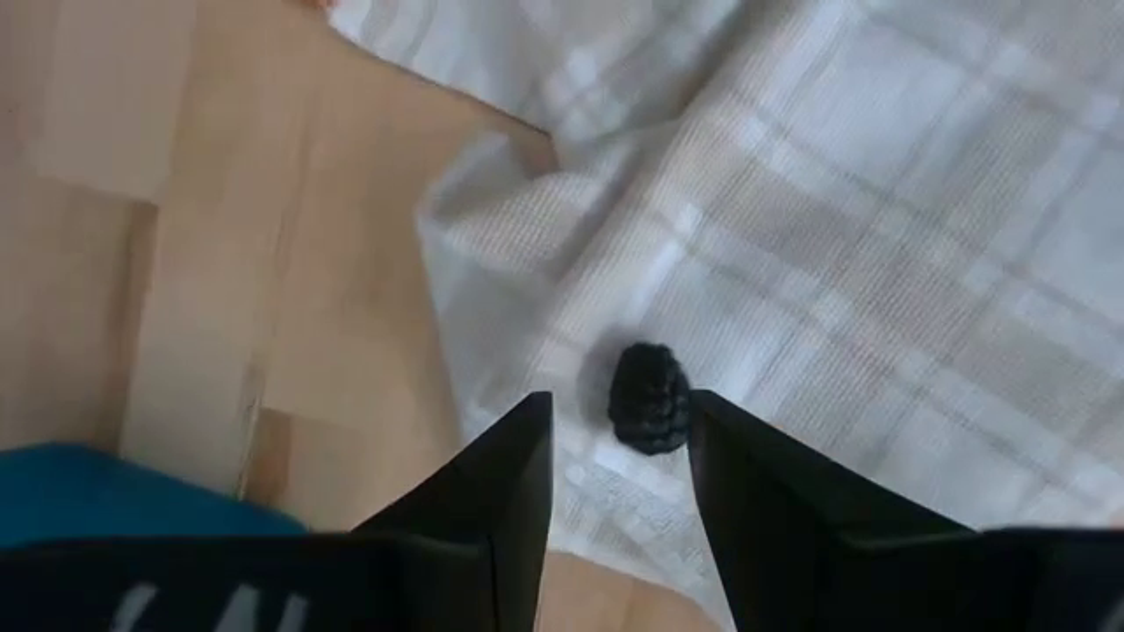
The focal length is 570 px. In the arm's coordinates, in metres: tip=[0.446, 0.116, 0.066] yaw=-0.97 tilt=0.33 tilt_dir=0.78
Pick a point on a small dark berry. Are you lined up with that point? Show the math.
Small dark berry: pixel (648, 395)
Where the gripper would land: (624, 383)
Error right in the image: about 0.006 m
Error up in the image: about -0.003 m
Image right, in the arm's axes = (cos(yaw), sin(yaw)) = (cos(-0.97), sin(-0.97)) = (0.565, -0.825)
Image up, in the arm's axes = (-sin(yaw), cos(yaw)) = (0.825, 0.565)
Move = error right * image right + error up * image up = 0.006 * (0.565, -0.825) + (-0.003) * (0.825, 0.565) = (0.001, -0.007) m
Goal = tip + move = (0.446, 0.116) + (0.001, -0.007) = (0.447, 0.109) m
Distance to move = sqrt(0.001^2 + (-0.007)^2) = 0.007 m
Lined up (within 0.02 m)? 0.007 < 0.02, so yes
